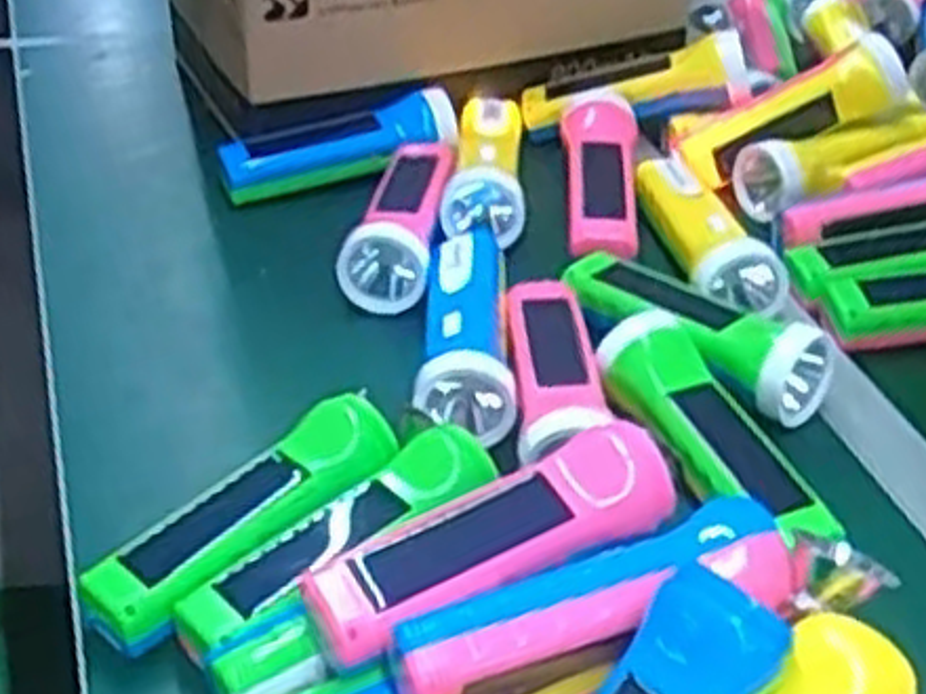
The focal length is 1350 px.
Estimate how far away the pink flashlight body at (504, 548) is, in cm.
54.8
